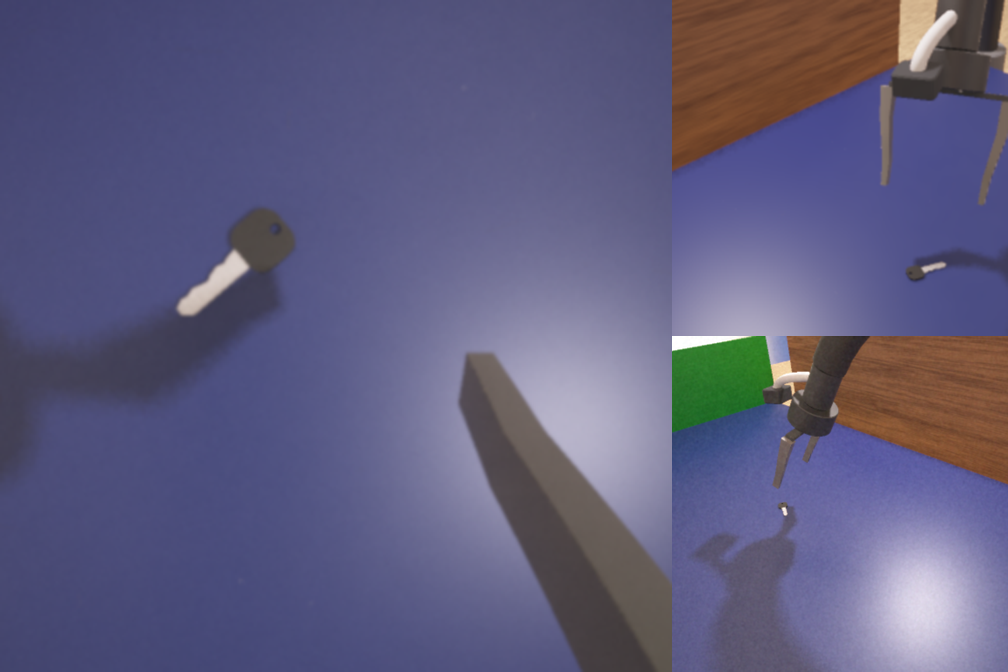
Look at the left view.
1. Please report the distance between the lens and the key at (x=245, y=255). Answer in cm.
21.5 cm
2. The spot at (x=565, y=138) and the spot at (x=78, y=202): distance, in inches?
7.3 in
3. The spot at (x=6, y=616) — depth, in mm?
219 mm
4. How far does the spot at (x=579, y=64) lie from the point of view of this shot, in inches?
8.7 in
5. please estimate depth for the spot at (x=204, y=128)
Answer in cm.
21.6 cm
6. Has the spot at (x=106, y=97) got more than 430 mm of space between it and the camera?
no
